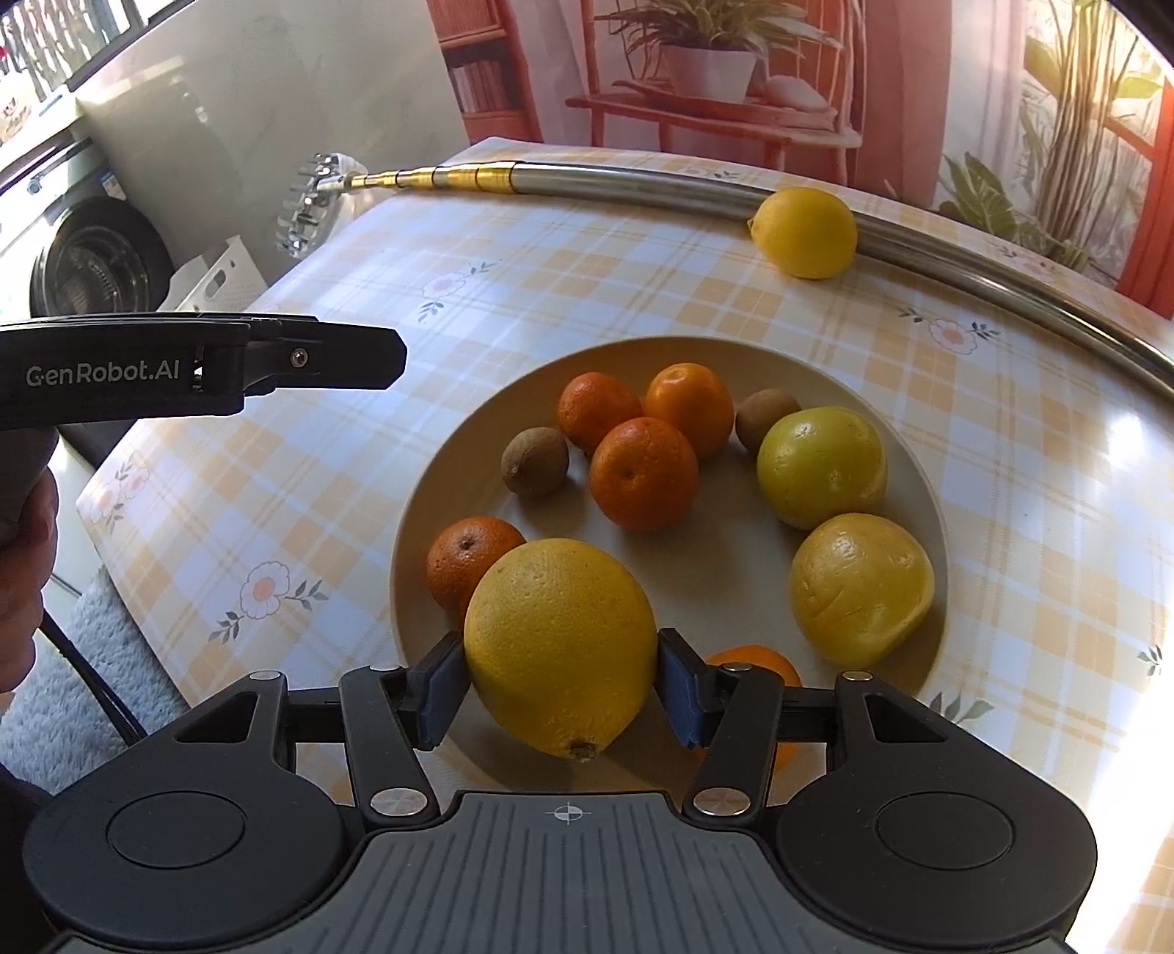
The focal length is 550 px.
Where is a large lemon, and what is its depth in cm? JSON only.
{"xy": [562, 644], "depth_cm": 11.5}
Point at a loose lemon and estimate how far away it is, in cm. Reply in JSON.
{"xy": [805, 231], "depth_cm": 25.6}
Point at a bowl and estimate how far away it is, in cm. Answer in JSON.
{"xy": [742, 587], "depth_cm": 18.9}
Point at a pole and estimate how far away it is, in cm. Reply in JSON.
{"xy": [631, 183], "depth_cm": 35.0}
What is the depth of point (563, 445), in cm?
21.4
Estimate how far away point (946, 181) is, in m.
0.477
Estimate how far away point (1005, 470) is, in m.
0.194
